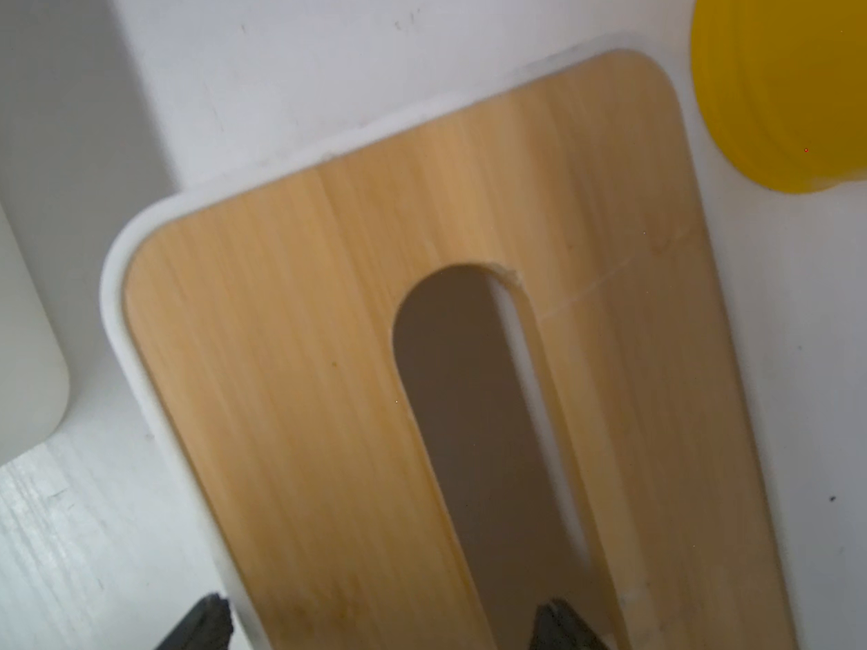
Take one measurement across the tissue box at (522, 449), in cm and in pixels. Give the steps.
True span ≈ 11.7 cm
Edges: (212, 521), (744, 398)
Apparent span = √((744 − 212)² + (521 − 398)²) = 546 px
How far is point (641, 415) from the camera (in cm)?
10.1
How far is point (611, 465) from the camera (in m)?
0.101
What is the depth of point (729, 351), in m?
0.103
